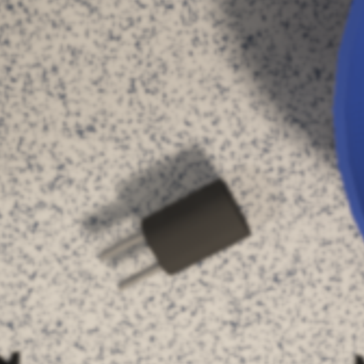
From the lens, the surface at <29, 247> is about 26.1 cm away.
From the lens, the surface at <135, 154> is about 25.2 cm away.
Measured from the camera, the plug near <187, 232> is 24.1 cm away.
